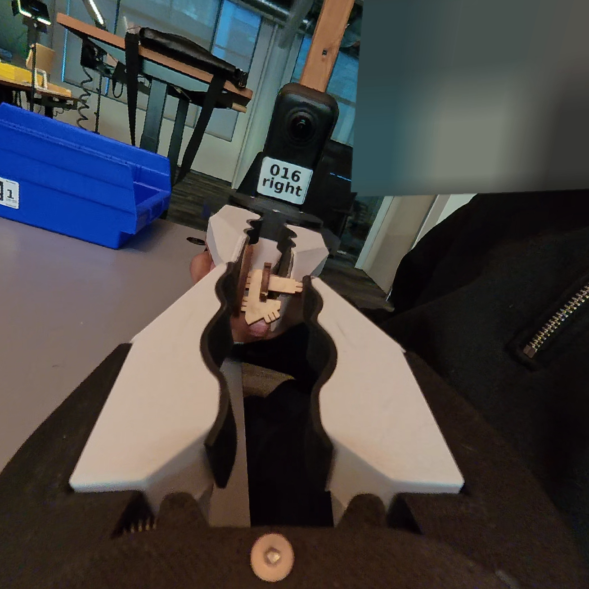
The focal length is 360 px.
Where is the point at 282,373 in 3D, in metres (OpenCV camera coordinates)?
(-0.012, 0.073, 0.326)

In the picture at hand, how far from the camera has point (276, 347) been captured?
0.320 m

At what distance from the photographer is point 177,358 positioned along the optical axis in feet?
0.289

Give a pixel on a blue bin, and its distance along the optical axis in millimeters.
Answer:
(33, 168), 383 millimeters

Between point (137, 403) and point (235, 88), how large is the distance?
1.725 m

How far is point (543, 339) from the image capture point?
191mm

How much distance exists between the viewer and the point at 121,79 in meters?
1.673

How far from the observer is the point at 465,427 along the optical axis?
0.074 meters

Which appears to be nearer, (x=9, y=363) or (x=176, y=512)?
(x=176, y=512)

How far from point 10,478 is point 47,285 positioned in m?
0.306

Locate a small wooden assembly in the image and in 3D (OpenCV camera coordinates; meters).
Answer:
(260,292), at (-0.014, 0.000, 0.146)

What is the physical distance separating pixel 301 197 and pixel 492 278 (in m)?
0.150

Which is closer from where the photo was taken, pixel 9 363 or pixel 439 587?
pixel 439 587

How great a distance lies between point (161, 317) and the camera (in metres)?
0.103

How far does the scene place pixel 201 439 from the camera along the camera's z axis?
68 mm

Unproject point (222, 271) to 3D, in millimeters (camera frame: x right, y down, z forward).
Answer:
(-26, -8, 129)

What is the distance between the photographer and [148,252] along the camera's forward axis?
0.466 meters

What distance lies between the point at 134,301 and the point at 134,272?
71mm
